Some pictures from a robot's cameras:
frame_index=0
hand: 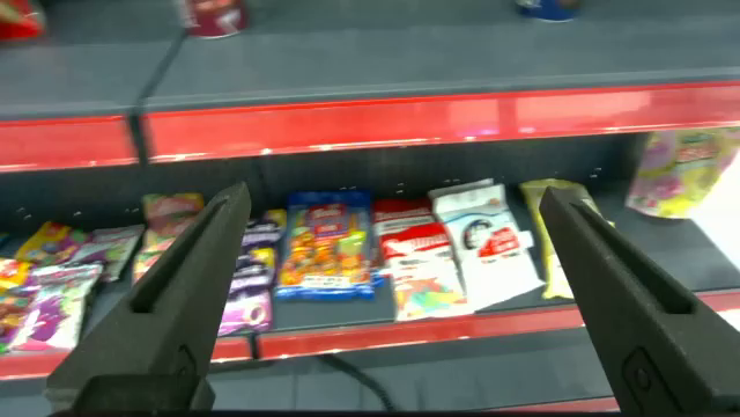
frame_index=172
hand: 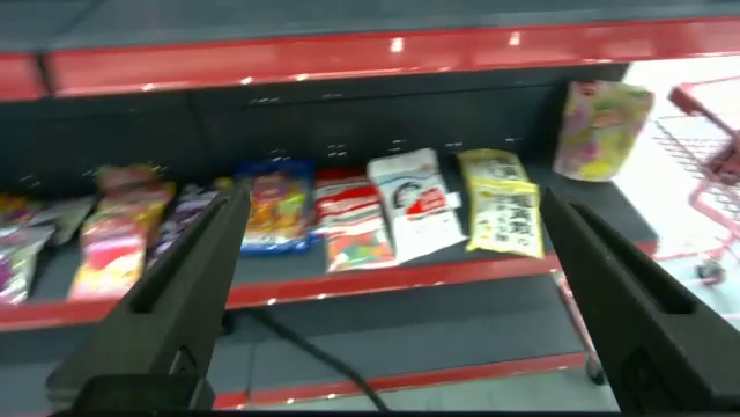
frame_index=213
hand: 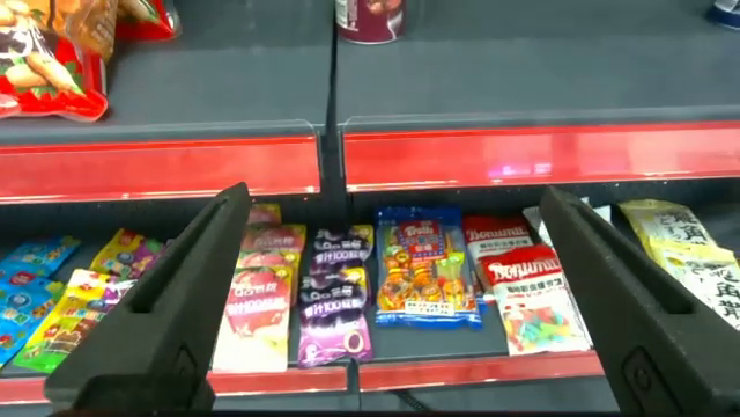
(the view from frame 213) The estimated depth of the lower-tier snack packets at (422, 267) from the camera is 63 centimetres.
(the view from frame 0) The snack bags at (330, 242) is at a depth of 69 centimetres.
